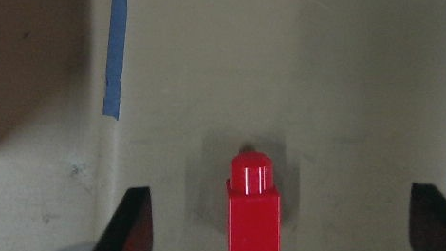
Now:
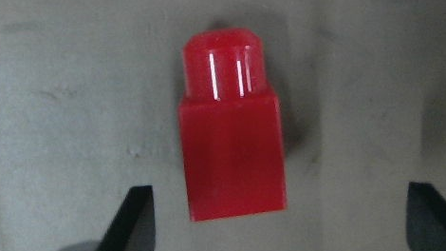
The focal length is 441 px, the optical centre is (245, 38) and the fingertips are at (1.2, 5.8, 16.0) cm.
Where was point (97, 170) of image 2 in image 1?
[170, 226]
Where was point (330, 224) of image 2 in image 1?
out of view
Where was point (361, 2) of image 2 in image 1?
[326, 141]
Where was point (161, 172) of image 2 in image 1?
[207, 229]
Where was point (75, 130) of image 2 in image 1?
[162, 202]
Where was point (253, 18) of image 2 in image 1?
[267, 145]
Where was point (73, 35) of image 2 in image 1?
[167, 148]
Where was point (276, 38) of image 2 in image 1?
[279, 157]
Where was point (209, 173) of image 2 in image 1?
[241, 234]
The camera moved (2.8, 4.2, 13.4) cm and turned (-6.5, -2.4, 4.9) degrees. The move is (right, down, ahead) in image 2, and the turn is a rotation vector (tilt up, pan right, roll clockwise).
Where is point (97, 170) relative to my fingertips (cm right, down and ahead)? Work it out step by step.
Match in image 1: (170, 226)
Lens distortion: small
Without the rotation = (170, 226) rotated by (6.5, 2.4, -4.9) degrees = (205, 173)
Parallax in x = 205 - 97 = 108 px
Pixels from centre = 205 - 245 = -40 px
Depth = (focal length · move right - pixels from centre · move ahead) / parallax = (441 · 2.8 - (-40) · 13.4) / 108 = (1234.8 - (-536)) / 108 = 1770.8 / 108 = 16.4 cm
Right of the camera = (x - centre x) · depth / focal length = (97 - 245) · 16.4 / 441 = -5.5 cm
Down from the camera = (y - centre y) · depth / focal length = (170 - 38) · 16.4 / 441 = 4.9 cm
Offset = (right, down, depth) - fingertips = (-5.5, 4.9, 16.4) - (1.2, 5.8, 16.0) = (-6.7, -0.9, 0.4) cm
Between the fingers? no
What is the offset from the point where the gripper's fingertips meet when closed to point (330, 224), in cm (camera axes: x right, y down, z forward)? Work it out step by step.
Match in image 1: out of view, so can't triangulate
Depth ≈ 17.4 cm
Right of the camera = (x - centre x) · depth / focal length = (330 - 245) · 17.4 / 441 = 3.4 cm
Down from the camera = (y - centre y) · depth / focal length = (224 - 38) · 17.4 / 441 = 7.3 cm
Offset = (right, down, depth) - fingertips = (3.4, 7.3, 17.4) - (1.2, 5.8, 16.0) = (2.2, 1.5, 1.4) cm
Between the fingers? maybe
